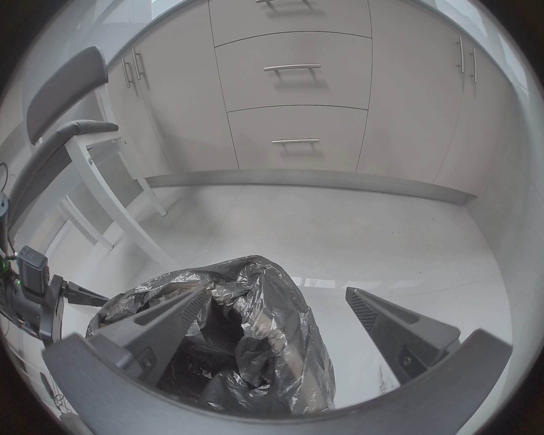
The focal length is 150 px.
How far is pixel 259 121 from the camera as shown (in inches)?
16.86

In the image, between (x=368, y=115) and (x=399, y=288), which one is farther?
(x=368, y=115)

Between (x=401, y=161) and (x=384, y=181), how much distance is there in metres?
0.13

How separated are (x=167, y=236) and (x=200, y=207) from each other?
0.606ft

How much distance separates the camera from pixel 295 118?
0.40 metres

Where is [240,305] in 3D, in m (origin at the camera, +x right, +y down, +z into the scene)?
(-0.022, 0.061, 0.092)

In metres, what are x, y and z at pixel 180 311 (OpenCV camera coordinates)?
(-0.048, 0.049, 0.061)

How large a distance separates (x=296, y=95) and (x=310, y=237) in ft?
1.42

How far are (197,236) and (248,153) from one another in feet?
1.16

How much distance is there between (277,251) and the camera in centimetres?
42.1

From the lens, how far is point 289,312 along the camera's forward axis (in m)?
0.09

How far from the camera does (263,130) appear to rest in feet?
1.48

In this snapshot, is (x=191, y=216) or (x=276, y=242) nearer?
(x=276, y=242)

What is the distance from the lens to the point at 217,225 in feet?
1.70

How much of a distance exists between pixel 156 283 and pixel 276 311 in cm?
9.6

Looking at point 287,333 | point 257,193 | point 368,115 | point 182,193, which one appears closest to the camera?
point 287,333

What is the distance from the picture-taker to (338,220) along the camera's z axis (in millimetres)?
483

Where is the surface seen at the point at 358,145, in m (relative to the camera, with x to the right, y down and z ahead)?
(0.287, -0.240, 0.416)

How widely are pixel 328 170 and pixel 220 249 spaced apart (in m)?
0.47

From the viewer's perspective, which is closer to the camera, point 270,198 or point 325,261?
point 325,261

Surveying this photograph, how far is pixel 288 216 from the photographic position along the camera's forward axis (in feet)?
1.70

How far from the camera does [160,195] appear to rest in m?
0.74

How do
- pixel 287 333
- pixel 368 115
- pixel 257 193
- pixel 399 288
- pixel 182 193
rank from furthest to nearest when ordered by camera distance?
pixel 182 193 → pixel 257 193 → pixel 368 115 → pixel 399 288 → pixel 287 333
